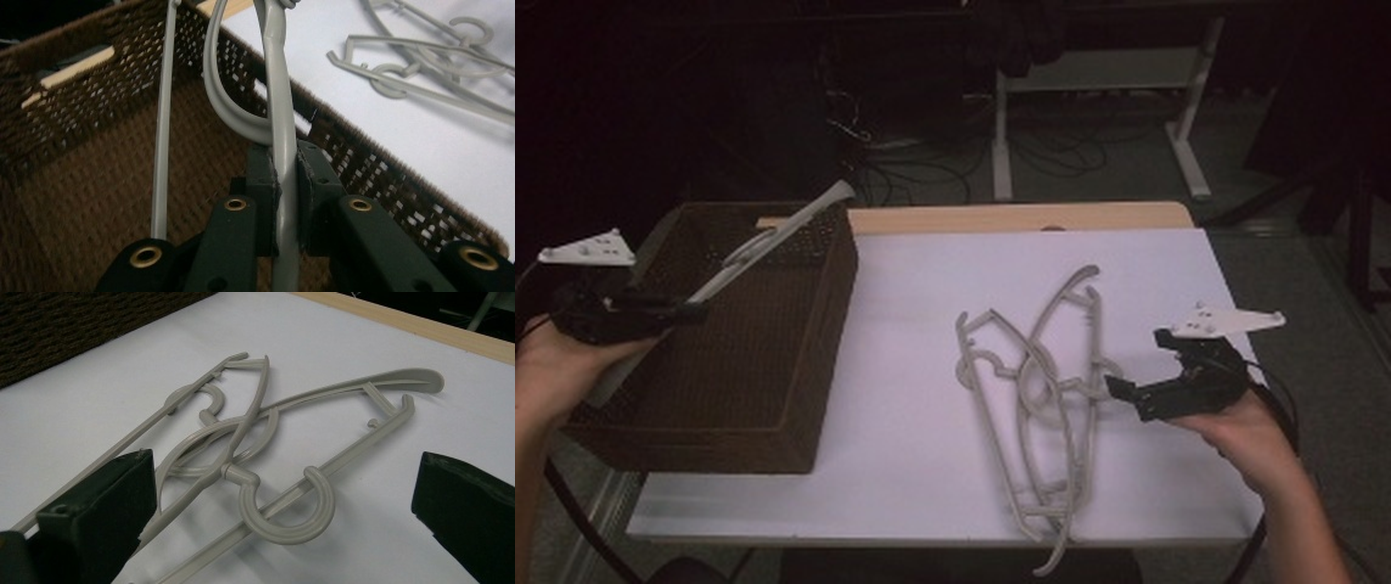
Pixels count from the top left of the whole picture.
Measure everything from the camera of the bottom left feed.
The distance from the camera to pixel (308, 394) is 282 millimetres.
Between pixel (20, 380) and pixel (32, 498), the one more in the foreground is pixel (32, 498).
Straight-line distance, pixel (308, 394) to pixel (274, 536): 165 millimetres.
